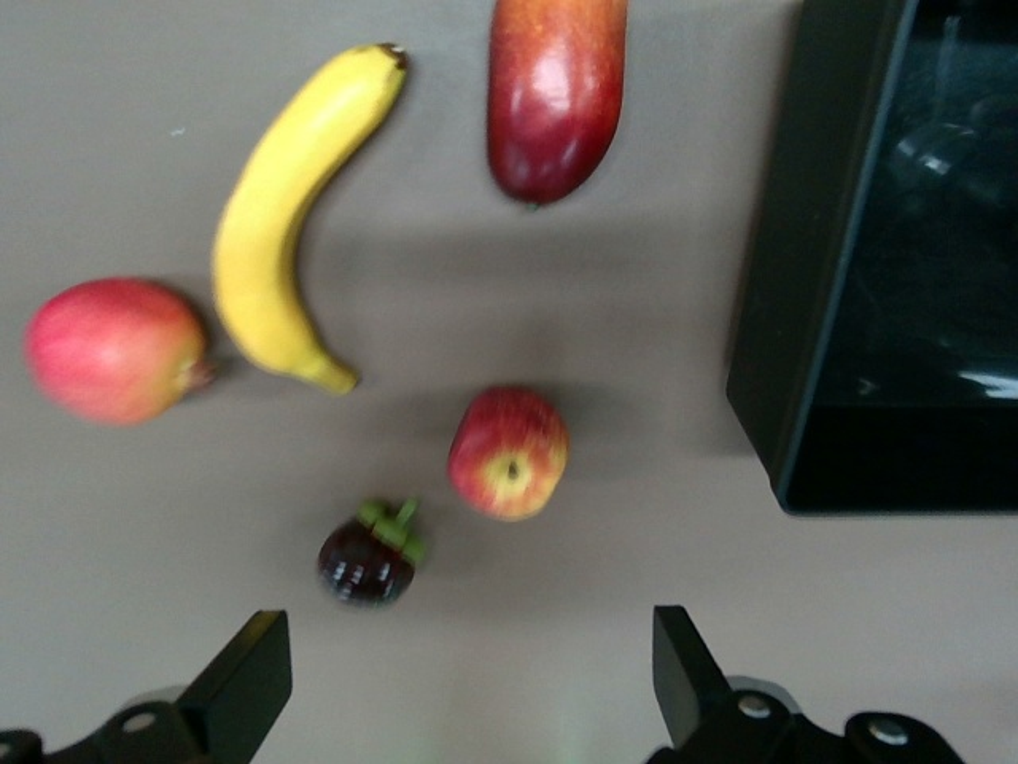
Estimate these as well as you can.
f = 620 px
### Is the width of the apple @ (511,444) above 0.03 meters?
yes

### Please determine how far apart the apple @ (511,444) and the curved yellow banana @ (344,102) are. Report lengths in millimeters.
190

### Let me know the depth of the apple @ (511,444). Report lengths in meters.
0.338

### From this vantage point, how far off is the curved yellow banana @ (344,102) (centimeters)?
29.1

